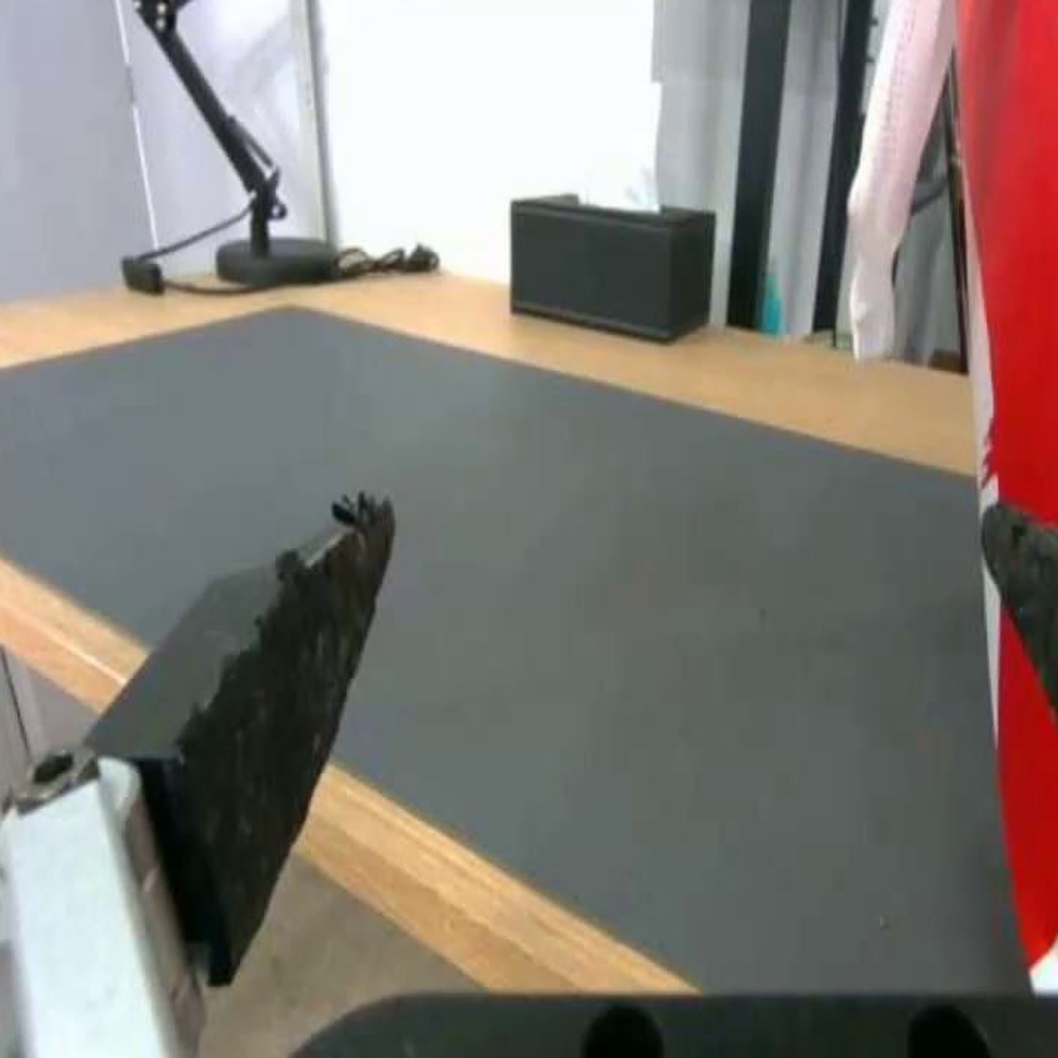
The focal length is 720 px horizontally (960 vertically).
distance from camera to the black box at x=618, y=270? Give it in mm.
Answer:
Roughly 756 mm
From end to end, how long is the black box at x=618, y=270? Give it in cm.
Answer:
Roughly 22.3 cm
